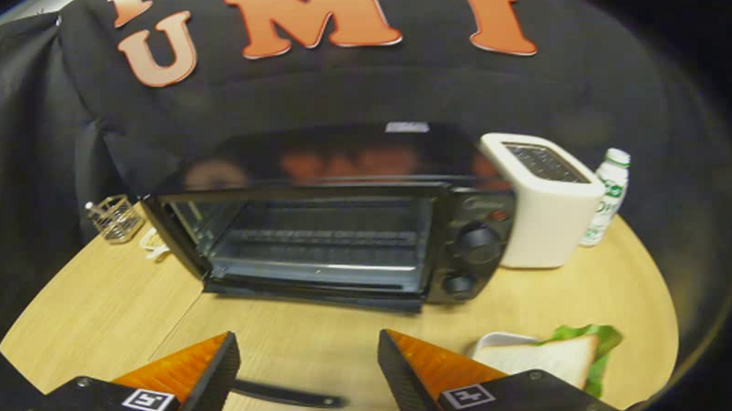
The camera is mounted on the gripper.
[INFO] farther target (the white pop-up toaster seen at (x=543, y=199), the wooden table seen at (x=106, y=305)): the wooden table
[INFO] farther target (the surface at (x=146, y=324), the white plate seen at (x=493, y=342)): the surface at (x=146, y=324)
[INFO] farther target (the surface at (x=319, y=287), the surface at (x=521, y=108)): the surface at (x=521, y=108)
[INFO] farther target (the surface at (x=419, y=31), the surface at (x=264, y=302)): the surface at (x=419, y=31)
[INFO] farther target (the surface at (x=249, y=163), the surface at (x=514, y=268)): the surface at (x=514, y=268)
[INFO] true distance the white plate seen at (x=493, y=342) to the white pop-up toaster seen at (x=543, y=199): 18.0 cm
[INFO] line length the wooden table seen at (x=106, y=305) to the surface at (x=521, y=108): 93.3 cm
